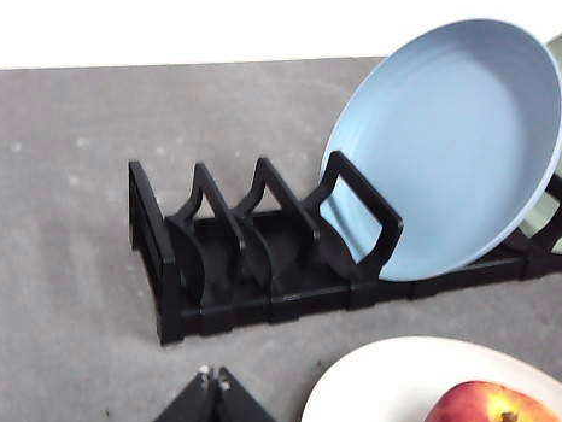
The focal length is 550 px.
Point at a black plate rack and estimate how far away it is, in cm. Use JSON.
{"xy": [235, 268], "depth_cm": 35.6}
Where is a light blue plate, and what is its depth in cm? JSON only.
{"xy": [452, 127], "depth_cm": 41.5}
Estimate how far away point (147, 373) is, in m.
0.358
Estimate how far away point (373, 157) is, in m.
0.461
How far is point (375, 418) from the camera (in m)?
0.343
